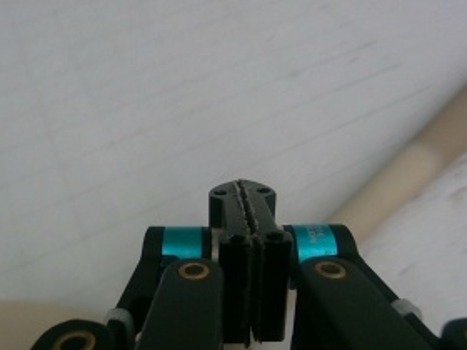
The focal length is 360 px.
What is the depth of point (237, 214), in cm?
8.5
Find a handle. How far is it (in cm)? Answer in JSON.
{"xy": [432, 142], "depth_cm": 14.8}
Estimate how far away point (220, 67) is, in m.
0.182
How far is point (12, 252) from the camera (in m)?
0.135
